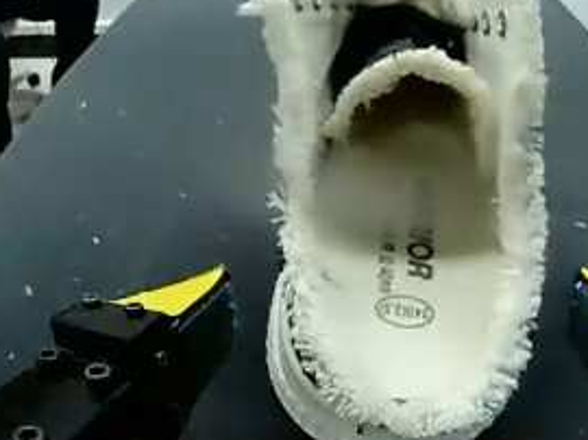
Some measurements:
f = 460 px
- Of the two, pixel <515, 155> and pixel <469, 16>, which is closest to the camera?
- pixel <515, 155>
- Pixel <168, 29> from pixel <469, 16>, distance in centimeters? Write numbers in words.
- twenty-three centimetres
- Depth estimate for pixel <168, 29>, please. Measure in centimeters. Write numbers in words.
- thirty-one centimetres
- Please verify whether the lens is less than 20 centimetres from pixel <205, 42>.
- no
- Work out how far pixel <162, 14> is from the camera's viewpoint. Measure in centimeters. Write numbers in words.
- thirty-three centimetres
- Pixel <525, 16> vs pixel <245, 210>: is the first one nearer the camera?
- yes
